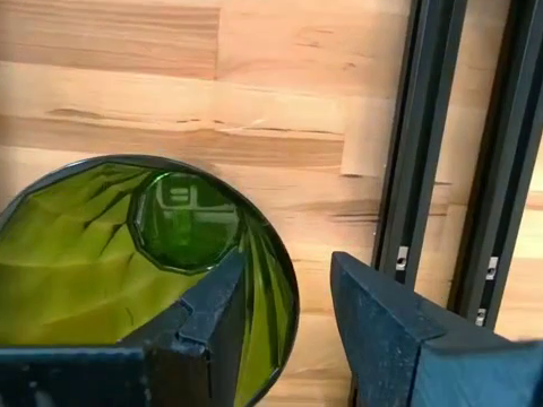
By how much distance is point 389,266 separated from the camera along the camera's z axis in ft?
0.700

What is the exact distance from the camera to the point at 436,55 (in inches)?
7.50

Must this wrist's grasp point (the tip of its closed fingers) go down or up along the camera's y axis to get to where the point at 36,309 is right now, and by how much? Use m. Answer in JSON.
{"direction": "down", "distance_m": 0.039}

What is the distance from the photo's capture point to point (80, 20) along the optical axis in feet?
0.603

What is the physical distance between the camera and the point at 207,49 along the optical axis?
194mm

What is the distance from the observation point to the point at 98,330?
201 mm

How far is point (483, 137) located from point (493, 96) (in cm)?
2.3

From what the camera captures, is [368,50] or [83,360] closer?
[83,360]

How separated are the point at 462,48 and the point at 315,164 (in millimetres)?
102

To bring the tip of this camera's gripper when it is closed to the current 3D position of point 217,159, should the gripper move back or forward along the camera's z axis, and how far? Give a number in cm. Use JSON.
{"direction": "forward", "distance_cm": 9.8}

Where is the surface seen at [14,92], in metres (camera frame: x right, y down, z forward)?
(-0.136, -0.059, 0.188)

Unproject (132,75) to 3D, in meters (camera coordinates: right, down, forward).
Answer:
(-0.074, -0.068, 0.192)

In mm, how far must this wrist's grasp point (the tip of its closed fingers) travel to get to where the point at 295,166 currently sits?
111

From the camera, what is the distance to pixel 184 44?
0.192m

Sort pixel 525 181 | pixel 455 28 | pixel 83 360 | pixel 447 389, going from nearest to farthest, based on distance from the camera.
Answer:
pixel 83 360, pixel 447 389, pixel 455 28, pixel 525 181

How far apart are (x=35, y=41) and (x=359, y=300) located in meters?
0.202

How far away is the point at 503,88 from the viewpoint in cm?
20.4

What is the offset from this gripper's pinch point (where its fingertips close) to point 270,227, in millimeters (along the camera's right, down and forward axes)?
(-7, -5, 105)

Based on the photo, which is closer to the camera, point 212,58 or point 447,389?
point 447,389

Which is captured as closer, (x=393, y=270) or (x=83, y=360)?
(x=83, y=360)

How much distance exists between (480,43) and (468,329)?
19.7cm

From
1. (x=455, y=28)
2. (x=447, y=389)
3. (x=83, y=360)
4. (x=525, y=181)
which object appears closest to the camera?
(x=83, y=360)

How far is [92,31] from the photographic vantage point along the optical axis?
18.5 cm

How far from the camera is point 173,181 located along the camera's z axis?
198 mm

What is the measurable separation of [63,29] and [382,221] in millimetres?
202

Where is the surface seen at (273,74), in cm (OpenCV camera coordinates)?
(0.1, -7.0, 20.0)
